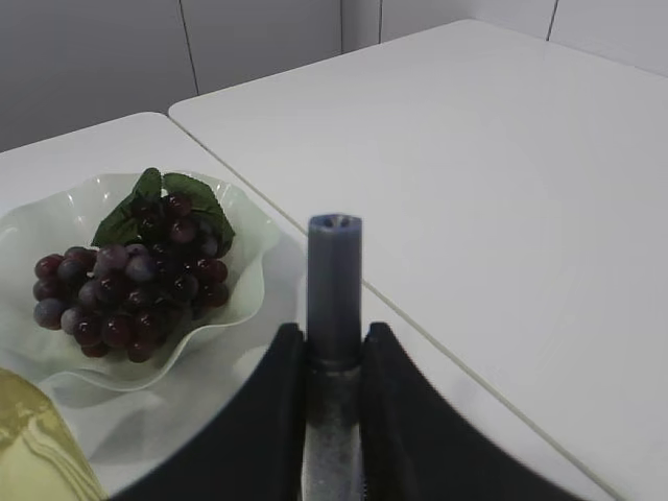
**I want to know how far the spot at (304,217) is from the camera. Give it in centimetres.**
48 centimetres

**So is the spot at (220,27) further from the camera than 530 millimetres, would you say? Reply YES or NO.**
YES

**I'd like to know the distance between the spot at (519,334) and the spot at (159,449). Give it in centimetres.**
25 centimetres

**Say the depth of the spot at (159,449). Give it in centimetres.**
30 centimetres

